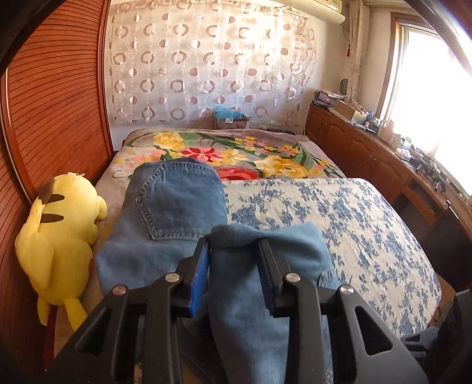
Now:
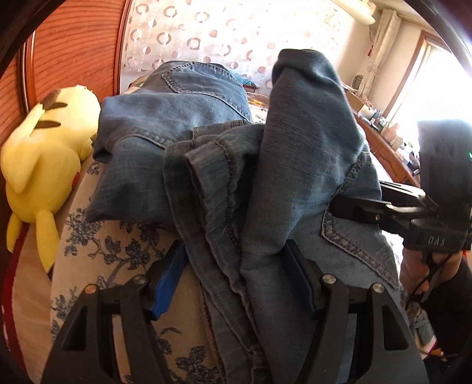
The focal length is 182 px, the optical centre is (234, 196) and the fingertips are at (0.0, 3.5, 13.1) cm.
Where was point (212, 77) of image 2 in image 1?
[183, 187]
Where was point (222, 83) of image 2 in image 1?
[193, 195]
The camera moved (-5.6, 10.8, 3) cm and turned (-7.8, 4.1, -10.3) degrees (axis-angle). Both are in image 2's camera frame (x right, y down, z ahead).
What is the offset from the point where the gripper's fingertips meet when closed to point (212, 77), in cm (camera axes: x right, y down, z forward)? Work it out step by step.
Match in image 1: (183, 187)
Lens distortion: too large to triangulate
Estimated depth ~ 19.8 cm
Right of the camera ~ -2.9 cm
Down from the camera ~ -15.3 cm
From the fingertips = (right, down, depth) - fingertips = (-2.9, -15.3, 19.8) - (0.0, 3.5, 13.1) = (-2.9, -18.8, 6.7) cm
Would the fingertips close on that exact spot? no
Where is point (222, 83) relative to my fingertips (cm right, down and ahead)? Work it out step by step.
Match in image 1: (193, 195)
Lens distortion: too large to triangulate
Estimated depth ~ 19.6 cm
Right of the camera ~ -1.5 cm
Down from the camera ~ -14.1 cm
From the fingertips = (right, down, depth) - fingertips = (-1.5, -14.1, 19.6) - (0.0, 3.5, 13.1) = (-1.5, -17.6, 6.5) cm
Would the fingertips close on that exact spot? no
